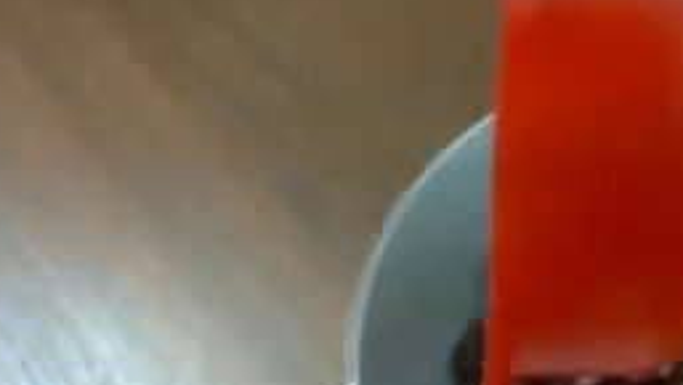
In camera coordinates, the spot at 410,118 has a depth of 33.8 cm.
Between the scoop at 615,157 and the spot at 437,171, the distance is 12.1 cm.
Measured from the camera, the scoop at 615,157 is 9.1 cm away.
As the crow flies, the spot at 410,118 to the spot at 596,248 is 24.9 cm.
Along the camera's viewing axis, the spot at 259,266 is 35.0 cm out.
